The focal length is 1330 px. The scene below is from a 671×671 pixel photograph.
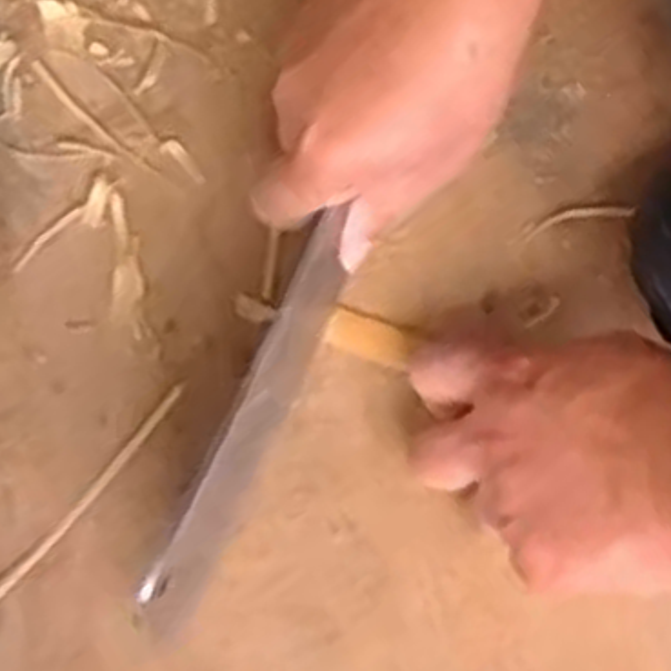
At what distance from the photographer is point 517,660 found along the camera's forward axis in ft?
1.622

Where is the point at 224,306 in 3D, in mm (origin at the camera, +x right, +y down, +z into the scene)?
(-43, -12, 525)

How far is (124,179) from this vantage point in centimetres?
53.0

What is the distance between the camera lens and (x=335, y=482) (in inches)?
20.18

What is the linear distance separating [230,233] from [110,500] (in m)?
0.111

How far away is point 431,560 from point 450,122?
0.173m

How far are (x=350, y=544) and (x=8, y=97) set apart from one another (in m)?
0.223

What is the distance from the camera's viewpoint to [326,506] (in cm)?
51.2

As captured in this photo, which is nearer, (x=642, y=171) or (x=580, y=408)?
(x=580, y=408)

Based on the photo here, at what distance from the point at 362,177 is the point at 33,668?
22.4 centimetres

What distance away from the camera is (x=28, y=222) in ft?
1.752

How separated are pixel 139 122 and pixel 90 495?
5.74 inches

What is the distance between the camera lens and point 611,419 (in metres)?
0.419

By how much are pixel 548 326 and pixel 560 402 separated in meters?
0.080

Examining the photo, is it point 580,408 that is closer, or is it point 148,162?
point 580,408

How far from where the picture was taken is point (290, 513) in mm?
512

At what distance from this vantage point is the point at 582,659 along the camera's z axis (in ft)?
1.614

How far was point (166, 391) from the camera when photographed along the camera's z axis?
520mm

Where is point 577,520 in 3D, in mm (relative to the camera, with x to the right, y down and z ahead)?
(78, 59, 425)

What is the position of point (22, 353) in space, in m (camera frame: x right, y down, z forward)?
(-0.119, 0.006, 0.528)
